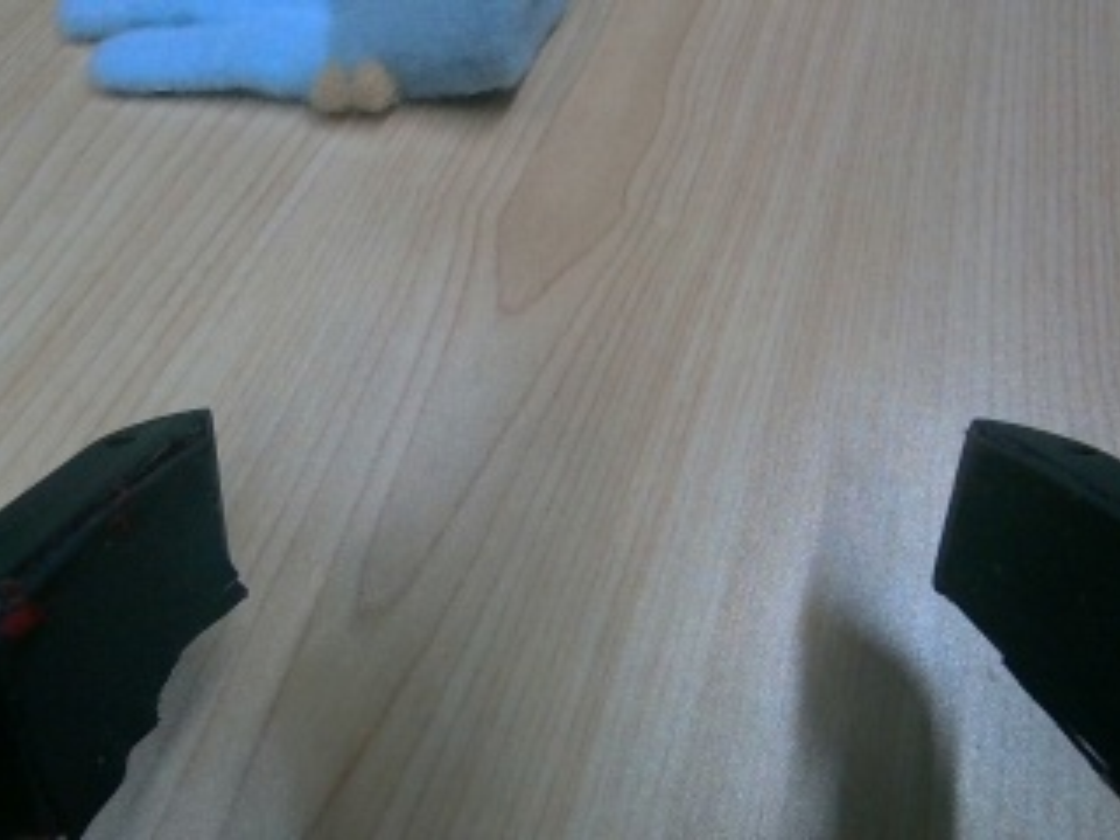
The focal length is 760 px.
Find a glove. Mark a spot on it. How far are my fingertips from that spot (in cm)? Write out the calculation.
Where the fingertips would meet: at (575, 471), depth: about 11.4 cm
Glove: at (334, 54), depth: about 16.5 cm
Ahead = object depth - fingertip depth = 16.5 - 11.4 = 5.1 cm
Right of the fingertips: about -4.8 cm
Down from the fingertips: about -8.7 cm
Total distance = sqrt(ahead^2 + right^2 + down^2) = sqrt(5.1^2 + (-4.8)^2 + (-8.7)^2) = 11.2 cm
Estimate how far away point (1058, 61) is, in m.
0.171
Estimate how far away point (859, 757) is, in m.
0.098
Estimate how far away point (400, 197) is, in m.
0.157
